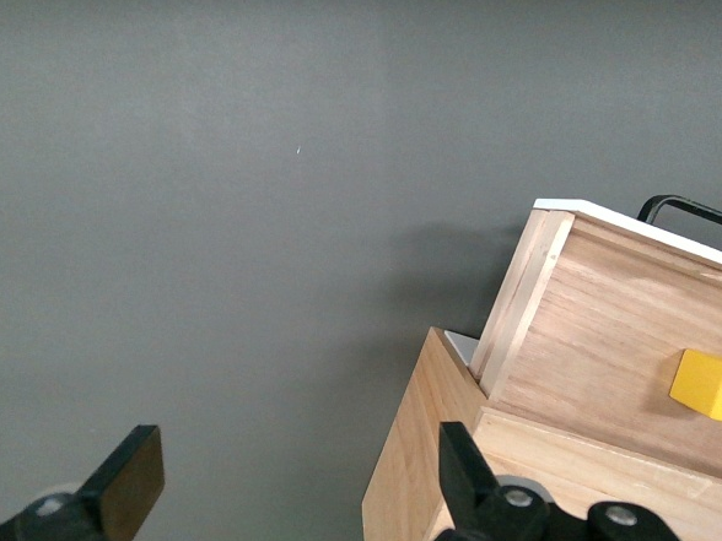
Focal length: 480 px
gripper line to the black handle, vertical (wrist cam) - 0.102 m up
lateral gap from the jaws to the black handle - 0.275 m right
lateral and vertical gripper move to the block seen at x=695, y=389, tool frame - 0.331 m right; 0.061 m down
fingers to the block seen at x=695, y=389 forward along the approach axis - 0.250 m
